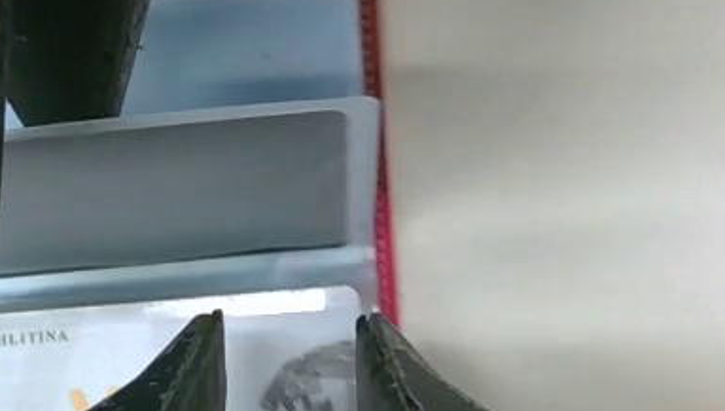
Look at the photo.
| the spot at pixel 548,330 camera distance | 190 millimeters |
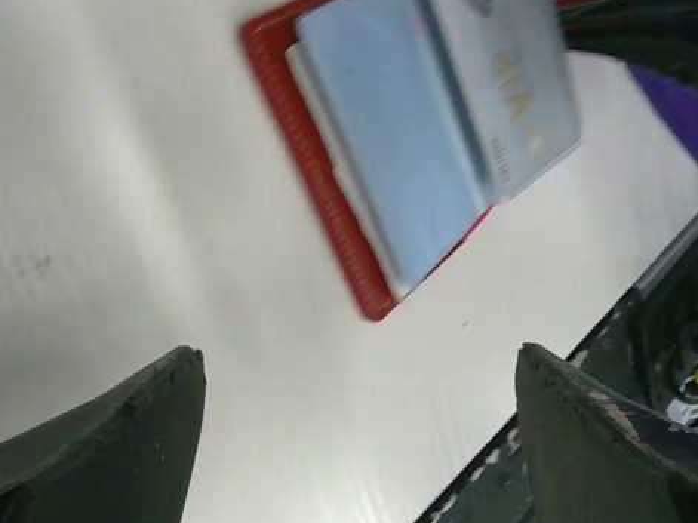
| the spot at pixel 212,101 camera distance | 179 millimeters |
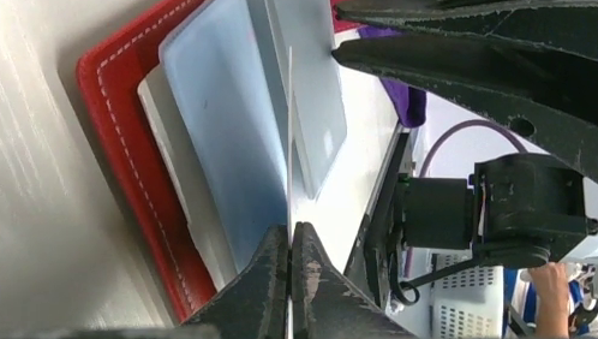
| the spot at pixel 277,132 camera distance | 183 millimeters |
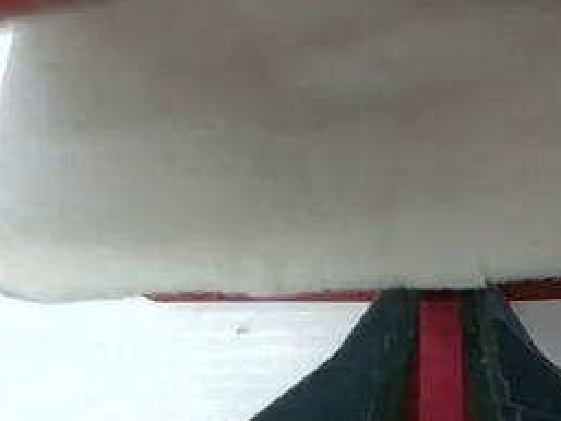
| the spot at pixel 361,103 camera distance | 105 millimeters |
